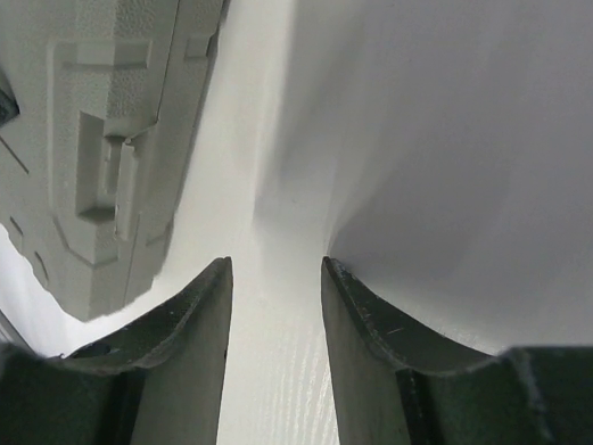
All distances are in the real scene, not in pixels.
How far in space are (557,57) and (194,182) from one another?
5.43 inches

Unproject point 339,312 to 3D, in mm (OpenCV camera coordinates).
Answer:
(10, 21, 107)

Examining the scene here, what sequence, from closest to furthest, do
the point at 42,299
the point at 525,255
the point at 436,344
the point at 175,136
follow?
1. the point at 436,344
2. the point at 525,255
3. the point at 175,136
4. the point at 42,299

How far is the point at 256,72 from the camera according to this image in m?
0.145

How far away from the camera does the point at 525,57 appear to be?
0.093 m

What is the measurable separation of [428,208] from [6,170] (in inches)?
7.53

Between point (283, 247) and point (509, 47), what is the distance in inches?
3.82

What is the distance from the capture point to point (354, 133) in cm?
12.8

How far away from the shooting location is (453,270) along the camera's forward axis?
0.121 m

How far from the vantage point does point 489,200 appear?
108mm

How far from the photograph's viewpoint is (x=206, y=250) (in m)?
0.198

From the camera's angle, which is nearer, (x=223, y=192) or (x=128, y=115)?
(x=128, y=115)

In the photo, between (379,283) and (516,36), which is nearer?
(516,36)

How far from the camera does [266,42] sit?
13.9cm

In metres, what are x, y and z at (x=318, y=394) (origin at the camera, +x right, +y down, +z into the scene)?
(0.009, 0.067, 0.178)

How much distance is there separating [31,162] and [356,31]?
140 mm

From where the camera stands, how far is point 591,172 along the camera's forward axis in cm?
9.2

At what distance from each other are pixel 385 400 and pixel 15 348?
4.6 centimetres

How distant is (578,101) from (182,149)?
0.129m

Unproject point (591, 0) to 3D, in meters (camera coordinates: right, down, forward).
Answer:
(0.055, -0.042, 0.083)

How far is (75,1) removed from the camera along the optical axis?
0.401 feet

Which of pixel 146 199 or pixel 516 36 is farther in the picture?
pixel 146 199

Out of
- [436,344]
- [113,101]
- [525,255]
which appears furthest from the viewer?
[113,101]
